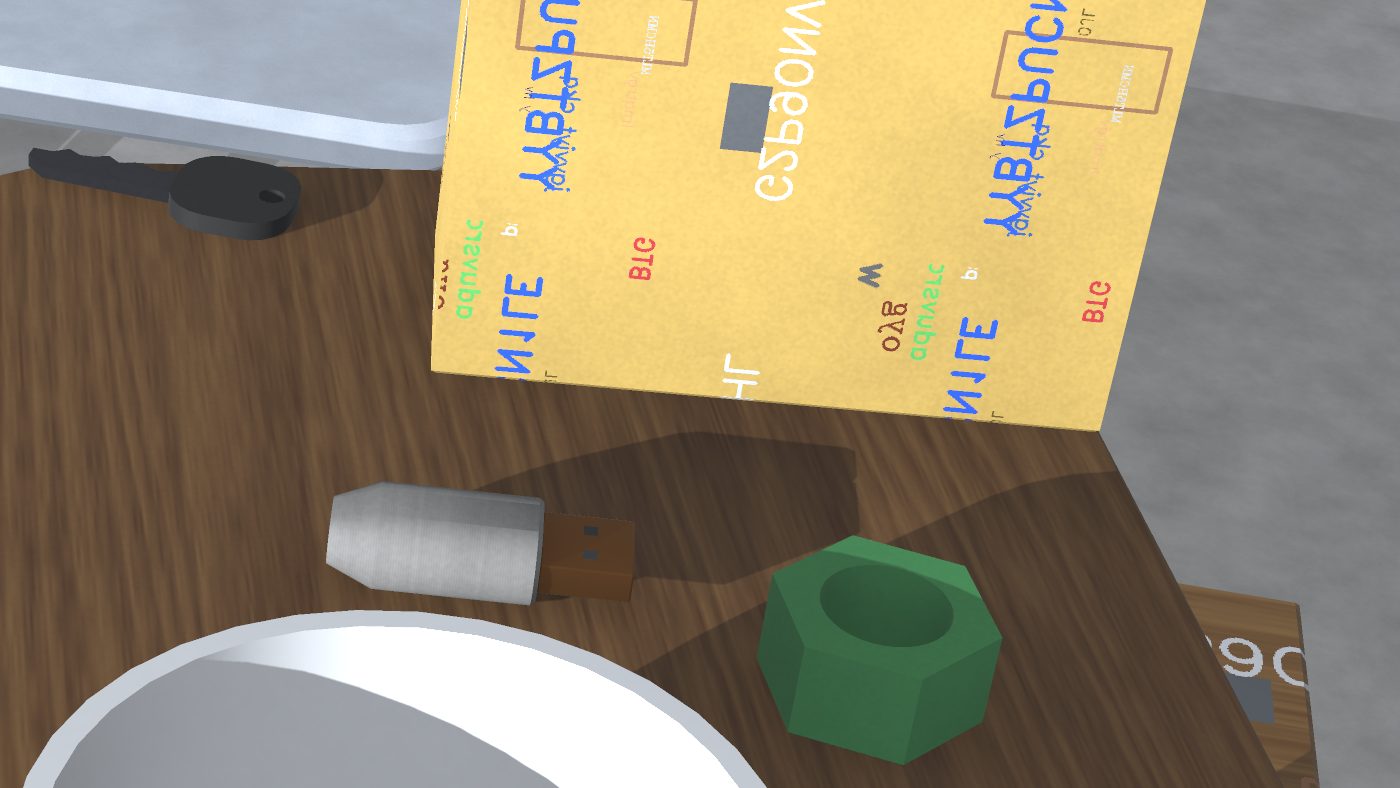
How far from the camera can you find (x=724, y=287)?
45.7 centimetres

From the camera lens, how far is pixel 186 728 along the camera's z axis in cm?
36.4

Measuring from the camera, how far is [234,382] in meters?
0.454

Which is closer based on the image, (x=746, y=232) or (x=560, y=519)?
(x=560, y=519)

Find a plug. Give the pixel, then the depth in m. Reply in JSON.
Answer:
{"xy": [476, 545], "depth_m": 0.414}

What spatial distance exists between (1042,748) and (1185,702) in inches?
0.93

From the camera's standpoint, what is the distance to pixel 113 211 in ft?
1.601

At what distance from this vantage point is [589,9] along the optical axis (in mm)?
433

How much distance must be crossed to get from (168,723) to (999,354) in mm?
150

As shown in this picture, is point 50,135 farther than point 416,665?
Yes

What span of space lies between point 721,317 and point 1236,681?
0.546 m

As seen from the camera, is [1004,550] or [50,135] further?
[50,135]

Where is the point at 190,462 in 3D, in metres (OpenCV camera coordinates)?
(-0.068, 0.009, 0.437)

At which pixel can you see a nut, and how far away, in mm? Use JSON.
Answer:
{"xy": [872, 679], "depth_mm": 398}

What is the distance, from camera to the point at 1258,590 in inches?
88.33

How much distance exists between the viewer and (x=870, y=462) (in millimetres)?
460

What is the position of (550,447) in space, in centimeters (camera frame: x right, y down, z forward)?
(-2.0, 0.7, 45.2)

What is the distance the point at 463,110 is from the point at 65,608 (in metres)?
0.086

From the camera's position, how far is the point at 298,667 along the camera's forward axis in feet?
1.220
